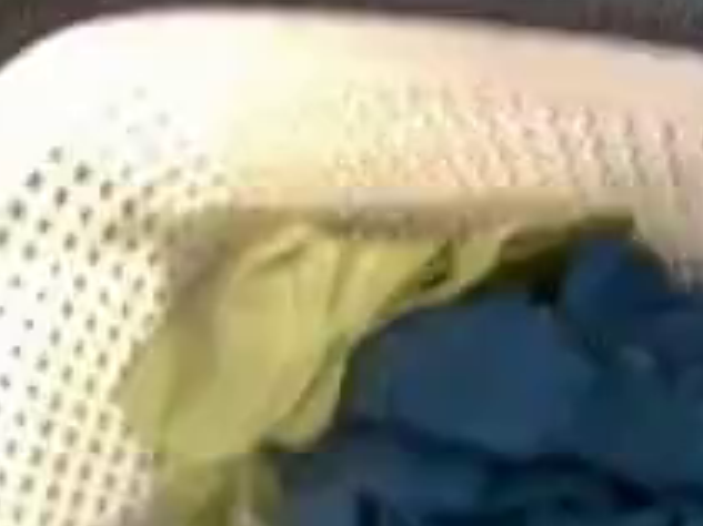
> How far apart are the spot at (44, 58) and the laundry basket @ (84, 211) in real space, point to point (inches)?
3.1 inches
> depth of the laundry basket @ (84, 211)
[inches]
18.3 inches
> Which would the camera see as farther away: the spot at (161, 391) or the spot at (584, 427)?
the spot at (161, 391)
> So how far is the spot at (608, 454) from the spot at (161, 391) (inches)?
8.2 inches
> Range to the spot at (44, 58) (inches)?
16.0 inches
